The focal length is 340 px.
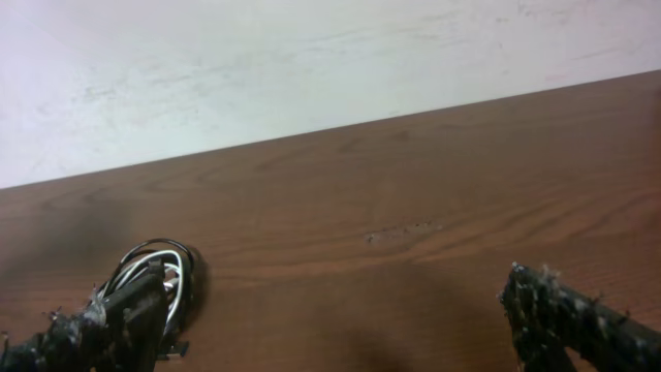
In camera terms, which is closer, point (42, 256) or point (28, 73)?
point (42, 256)

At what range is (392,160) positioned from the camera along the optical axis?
47.4 centimetres

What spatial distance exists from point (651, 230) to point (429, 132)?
29.2cm

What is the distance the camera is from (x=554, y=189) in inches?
14.19

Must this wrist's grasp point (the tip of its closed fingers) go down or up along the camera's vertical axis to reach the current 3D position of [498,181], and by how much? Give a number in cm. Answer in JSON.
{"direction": "up", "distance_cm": 3.9}

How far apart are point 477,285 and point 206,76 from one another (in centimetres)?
50.8

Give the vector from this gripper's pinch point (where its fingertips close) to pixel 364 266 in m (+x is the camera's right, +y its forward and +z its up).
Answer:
(0.035, 0.227, -0.043)

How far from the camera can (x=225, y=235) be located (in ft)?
1.320

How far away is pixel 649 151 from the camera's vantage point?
38.4 centimetres

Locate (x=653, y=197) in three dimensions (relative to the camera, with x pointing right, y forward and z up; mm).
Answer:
(317, 324, -13)

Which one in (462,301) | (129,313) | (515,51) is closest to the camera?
(129,313)

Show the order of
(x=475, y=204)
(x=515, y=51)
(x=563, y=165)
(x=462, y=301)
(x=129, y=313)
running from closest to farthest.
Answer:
1. (x=129, y=313)
2. (x=462, y=301)
3. (x=475, y=204)
4. (x=563, y=165)
5. (x=515, y=51)

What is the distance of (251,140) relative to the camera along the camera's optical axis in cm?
62.1

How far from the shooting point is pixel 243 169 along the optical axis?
0.540 m

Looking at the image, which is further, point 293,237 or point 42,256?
point 42,256

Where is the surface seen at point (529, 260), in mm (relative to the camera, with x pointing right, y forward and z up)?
(176, 290, -66)

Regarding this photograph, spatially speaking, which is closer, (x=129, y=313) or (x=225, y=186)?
(x=129, y=313)

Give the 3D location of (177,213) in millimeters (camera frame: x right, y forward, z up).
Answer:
(-209, 464, -40)

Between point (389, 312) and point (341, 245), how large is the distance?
0.312ft

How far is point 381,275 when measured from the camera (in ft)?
1.011

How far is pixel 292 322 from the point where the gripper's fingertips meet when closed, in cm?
20.8

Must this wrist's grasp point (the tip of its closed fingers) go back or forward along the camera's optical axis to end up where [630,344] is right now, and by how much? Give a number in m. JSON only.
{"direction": "back", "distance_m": 0.040}

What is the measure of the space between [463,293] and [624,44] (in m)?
0.550

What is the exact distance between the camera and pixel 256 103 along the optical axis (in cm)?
58.5

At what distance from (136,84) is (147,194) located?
193 millimetres

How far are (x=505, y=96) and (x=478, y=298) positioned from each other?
0.440m

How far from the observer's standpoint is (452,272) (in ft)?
0.970
